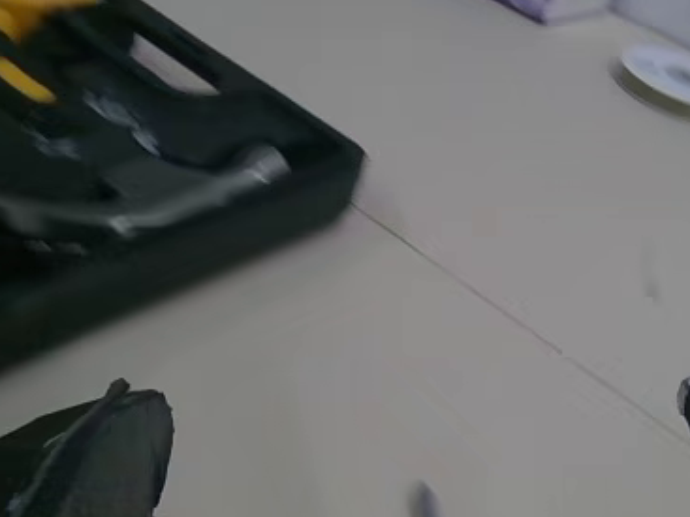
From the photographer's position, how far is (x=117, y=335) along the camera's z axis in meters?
0.237

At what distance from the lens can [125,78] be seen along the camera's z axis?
32.1 centimetres

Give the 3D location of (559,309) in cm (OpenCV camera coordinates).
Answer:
(8.5, 2.0, 28.8)

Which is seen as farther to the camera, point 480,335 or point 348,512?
point 480,335

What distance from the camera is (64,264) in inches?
8.96

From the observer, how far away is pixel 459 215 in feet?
1.082

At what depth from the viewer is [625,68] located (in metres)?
0.518

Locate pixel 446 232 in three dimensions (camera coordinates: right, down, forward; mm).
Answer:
(44, -11, 317)

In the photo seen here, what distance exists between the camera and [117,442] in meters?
0.082

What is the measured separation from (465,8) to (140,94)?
314mm

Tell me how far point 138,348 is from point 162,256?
0.100 ft

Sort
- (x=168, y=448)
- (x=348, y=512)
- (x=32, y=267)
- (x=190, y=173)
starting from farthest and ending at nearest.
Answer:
(x=190, y=173) > (x=32, y=267) > (x=348, y=512) > (x=168, y=448)

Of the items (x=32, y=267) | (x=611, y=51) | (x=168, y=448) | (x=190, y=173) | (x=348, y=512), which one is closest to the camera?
(x=168, y=448)

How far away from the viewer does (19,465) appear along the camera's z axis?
71mm

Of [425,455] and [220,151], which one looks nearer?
[425,455]

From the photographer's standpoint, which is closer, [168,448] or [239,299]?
[168,448]

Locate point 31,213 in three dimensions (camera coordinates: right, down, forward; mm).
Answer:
(-98, -14, 239)

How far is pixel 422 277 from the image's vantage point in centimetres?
29.0

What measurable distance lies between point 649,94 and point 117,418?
48.0 cm

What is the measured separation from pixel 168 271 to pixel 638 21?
1.662 ft

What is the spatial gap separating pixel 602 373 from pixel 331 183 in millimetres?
123

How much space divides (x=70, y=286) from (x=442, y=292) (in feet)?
0.442

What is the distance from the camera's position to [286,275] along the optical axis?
0.276m
